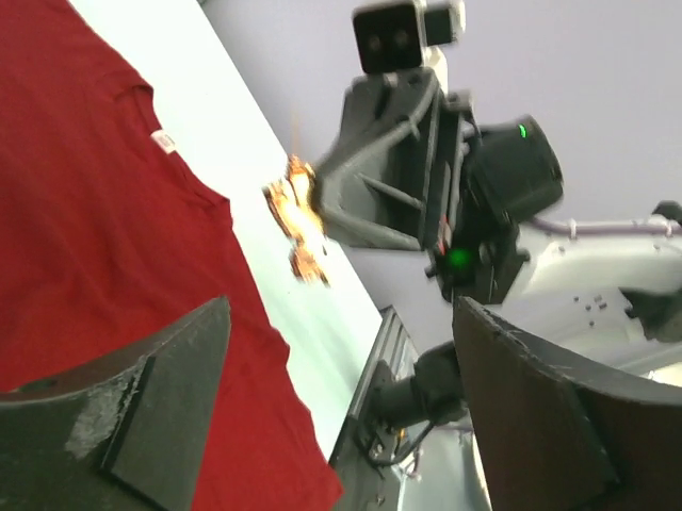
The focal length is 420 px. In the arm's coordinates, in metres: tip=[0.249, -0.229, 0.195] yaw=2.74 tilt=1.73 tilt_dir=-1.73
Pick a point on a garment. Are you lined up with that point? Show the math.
Garment: at (117, 244)
Spot straight below the gripper: (28, 469)
Gap right in the picture ≈ -0.038 m (measured parallel to the ground, though from here the point appears right of the landing spot)
Gap up in the picture ≈ 0.161 m
Picture right, in the arm's axes = (cos(yaw), sin(yaw)) = (cos(2.74), sin(2.74)) = (-0.920, 0.391)
Picture up, in the arm's axes = (-sin(yaw), cos(yaw)) = (-0.391, -0.920)
Move = gap right × picture right + gap up × picture up = -0.038 × (-0.920, 0.391) + 0.161 × (-0.391, -0.920) = (-0.028, -0.163) m
Target = tip + move = (0.249, -0.229) + (-0.028, -0.163) = (0.221, -0.392) m
Length of the move = √((-0.028)² + (-0.163)²) = 0.165 m
Lined up (within 0.02 m)? 0.165 ≥ 0.02, so no
